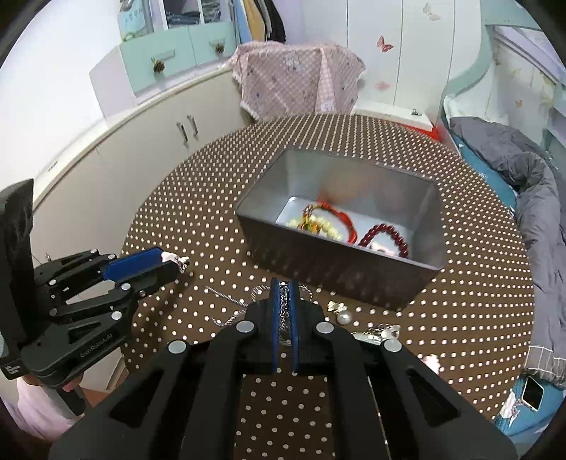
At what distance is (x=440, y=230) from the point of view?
12.4cm

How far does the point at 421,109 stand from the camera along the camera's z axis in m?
1.221

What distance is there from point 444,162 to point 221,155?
0.374m

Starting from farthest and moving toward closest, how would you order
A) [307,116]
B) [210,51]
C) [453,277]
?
[210,51]
[307,116]
[453,277]

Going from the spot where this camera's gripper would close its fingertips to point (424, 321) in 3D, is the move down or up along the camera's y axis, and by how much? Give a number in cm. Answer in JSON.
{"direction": "down", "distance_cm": 3.9}

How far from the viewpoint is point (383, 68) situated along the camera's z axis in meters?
1.131

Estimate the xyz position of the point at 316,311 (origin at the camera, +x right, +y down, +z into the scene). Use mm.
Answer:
(15, 35, 91)

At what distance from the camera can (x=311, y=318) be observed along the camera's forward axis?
0.086 m

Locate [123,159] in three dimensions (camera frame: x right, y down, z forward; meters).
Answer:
(-0.523, -0.235, 0.553)

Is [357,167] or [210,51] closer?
[357,167]

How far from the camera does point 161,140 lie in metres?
0.677

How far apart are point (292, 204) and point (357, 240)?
80 millimetres

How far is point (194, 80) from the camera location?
714mm

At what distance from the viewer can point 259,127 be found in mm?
387

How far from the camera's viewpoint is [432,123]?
1253 mm

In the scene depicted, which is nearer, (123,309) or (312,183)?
(123,309)

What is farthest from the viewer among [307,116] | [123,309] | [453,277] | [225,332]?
[307,116]

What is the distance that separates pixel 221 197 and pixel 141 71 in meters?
0.786

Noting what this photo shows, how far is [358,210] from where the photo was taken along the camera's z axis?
0.216 meters

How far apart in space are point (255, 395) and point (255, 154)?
30.8 centimetres

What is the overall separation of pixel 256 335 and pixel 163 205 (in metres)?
0.258

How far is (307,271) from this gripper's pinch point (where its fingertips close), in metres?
0.041

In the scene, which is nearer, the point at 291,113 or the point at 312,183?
the point at 312,183

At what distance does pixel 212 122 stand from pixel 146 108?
36.2cm

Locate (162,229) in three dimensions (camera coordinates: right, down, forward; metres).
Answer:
(-0.146, -0.002, 0.238)

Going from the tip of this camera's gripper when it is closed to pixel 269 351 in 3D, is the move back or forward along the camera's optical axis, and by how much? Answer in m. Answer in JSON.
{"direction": "back", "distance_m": 0.062}

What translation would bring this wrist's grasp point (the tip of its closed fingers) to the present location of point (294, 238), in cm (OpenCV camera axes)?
(0.7, -3.2, 1.1)
